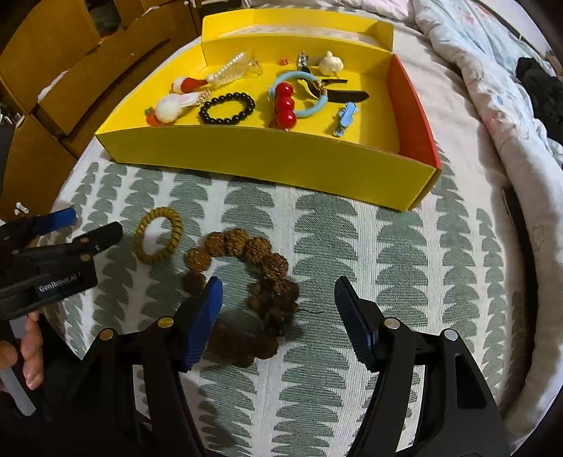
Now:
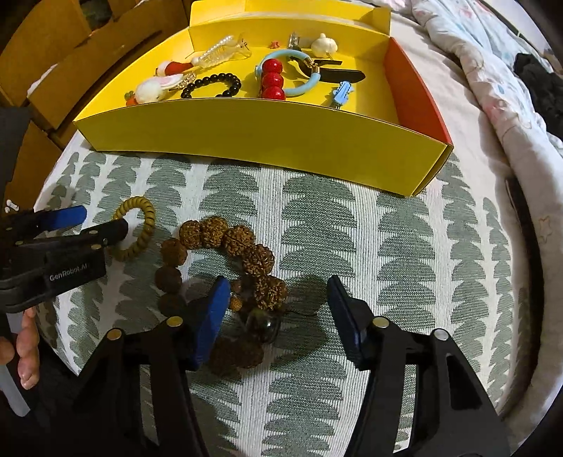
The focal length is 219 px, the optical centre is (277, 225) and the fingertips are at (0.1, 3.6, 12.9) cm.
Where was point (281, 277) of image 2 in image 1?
[293, 281]
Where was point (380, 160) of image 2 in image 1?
[378, 181]
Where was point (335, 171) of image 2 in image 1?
[340, 190]
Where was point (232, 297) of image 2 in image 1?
[251, 298]
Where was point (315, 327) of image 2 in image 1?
[323, 323]
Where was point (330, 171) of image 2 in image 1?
[335, 190]
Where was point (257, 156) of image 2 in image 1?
[272, 176]
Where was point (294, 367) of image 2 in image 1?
[304, 358]
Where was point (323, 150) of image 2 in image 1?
[330, 173]
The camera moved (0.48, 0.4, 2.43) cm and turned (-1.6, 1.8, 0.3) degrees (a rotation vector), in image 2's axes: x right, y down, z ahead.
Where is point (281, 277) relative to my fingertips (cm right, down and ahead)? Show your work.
Match in image 1: (293, 281)
Lens distortion: small
With the camera's turn undone = (293, 281) rotated by (1.6, -1.8, -0.3) degrees = (286, 274)
Shift in x = 286 - 281 = 5 px, too small to triangulate
Depth ≈ 13.4 cm
Right of the camera = (x - centre x) * depth / focal length = (281 - 277) * 13.4 / 219 = 0.2 cm
Down from the camera = (y - centre y) * depth / focal length = (277 - 225) * 13.4 / 219 = 3.2 cm
Offset = (right, down, depth) - fingertips = (0.2, 3.2, 13.4) - (0.1, 3.6, 12.9) = (0.1, -0.4, 0.5) cm
Between the fingers? maybe
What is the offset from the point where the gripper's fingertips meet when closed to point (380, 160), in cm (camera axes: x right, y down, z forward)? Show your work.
Match in image 1: (378, 181)
Lens distortion: too large to triangulate
Depth ≈ 11.6 cm
Right of the camera ≈ 6.1 cm
Down from the camera ≈ -3.9 cm
Offset = (right, down, depth) - fingertips = (6.1, -3.9, 11.6) - (0.1, 3.6, 12.9) = (6.0, -7.5, -1.3) cm
Between the fingers? no
